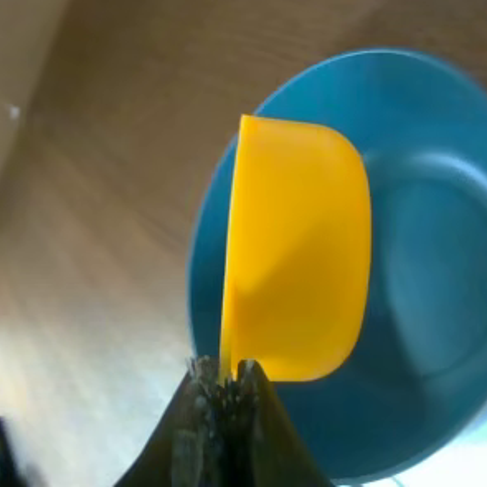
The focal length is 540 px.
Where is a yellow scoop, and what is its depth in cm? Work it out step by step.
Pixel: (297, 233)
Endpoints: (288, 379), (309, 124)
Size in pixels = √((309 − 288)² + (379 − 124)²) = 256 px
Actual size ≈ 5.5 cm
Distance = focal length × actual size / size in pixels = 540 × 5.5 / 256 = 11.6 cm
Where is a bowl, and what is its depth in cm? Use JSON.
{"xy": [382, 411], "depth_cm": 23.4}
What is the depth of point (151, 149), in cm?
54.4
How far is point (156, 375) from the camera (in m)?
0.44
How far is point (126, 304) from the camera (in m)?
0.50
